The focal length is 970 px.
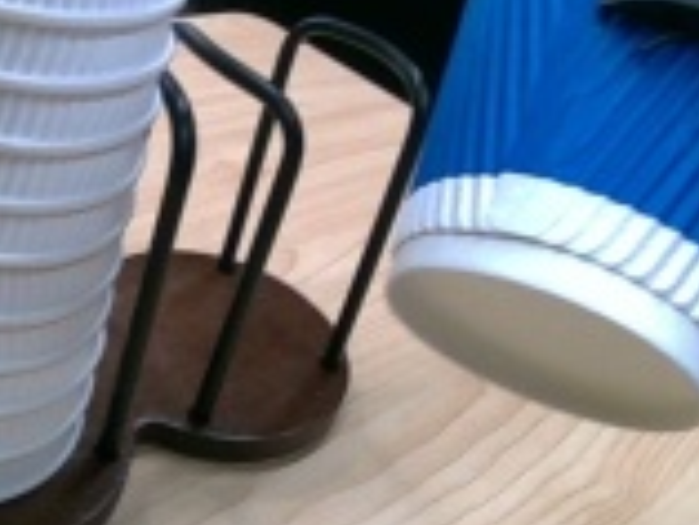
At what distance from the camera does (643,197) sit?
0.148m

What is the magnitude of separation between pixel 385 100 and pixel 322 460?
356mm

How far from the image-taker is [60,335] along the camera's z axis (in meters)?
0.248

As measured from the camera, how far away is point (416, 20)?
4.760 feet

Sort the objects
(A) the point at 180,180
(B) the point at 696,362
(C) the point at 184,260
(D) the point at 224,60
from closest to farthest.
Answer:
(B) the point at 696,362
(A) the point at 180,180
(D) the point at 224,60
(C) the point at 184,260

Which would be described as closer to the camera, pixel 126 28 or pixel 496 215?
pixel 496 215

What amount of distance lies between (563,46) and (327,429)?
0.221 meters

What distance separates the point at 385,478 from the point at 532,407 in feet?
0.296

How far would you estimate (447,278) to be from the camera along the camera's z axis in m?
0.157

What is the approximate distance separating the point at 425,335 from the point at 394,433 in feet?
0.649

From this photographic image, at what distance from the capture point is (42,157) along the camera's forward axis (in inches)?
8.23

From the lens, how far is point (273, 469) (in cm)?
33.5

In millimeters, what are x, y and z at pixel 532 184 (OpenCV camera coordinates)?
(27, -12, 151)

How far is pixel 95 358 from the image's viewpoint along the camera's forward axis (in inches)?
10.79

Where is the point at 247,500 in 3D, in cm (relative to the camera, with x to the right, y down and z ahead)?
(-3.4, 7.6, 32.0)

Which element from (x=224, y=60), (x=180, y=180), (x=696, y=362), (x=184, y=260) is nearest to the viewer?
(x=696, y=362)

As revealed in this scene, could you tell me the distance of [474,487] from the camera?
1.191 feet

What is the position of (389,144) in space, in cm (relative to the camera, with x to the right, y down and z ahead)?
(2.3, -7.3, 59.5)

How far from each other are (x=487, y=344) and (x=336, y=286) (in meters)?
0.273

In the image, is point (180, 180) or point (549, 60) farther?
point (180, 180)

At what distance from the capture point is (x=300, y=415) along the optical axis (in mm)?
345

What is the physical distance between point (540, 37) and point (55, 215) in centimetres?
12.0

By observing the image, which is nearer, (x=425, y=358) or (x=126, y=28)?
(x=126, y=28)
